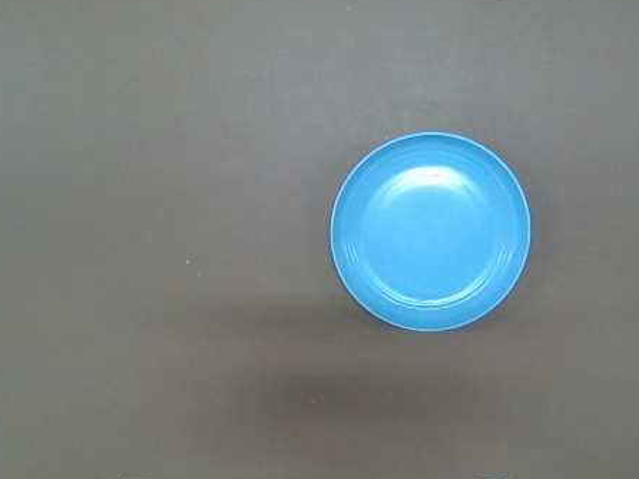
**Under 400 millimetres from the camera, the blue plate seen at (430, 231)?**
No.

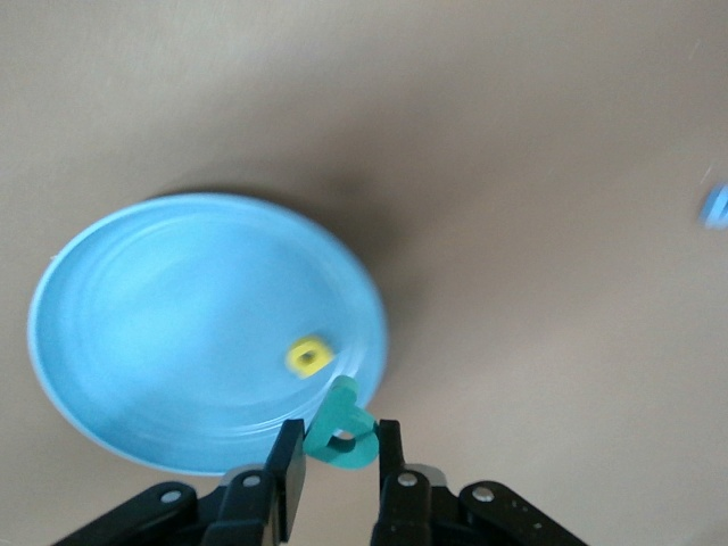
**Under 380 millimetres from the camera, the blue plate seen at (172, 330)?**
Yes.

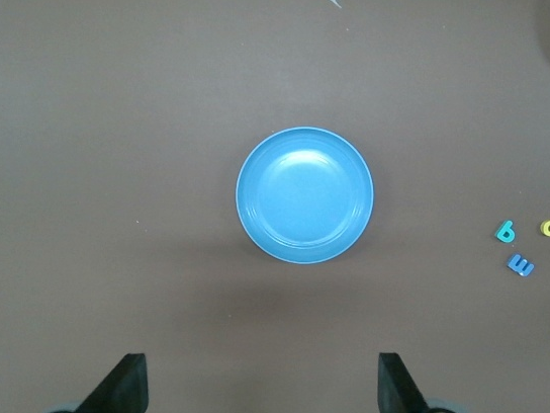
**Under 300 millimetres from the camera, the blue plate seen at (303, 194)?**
No.

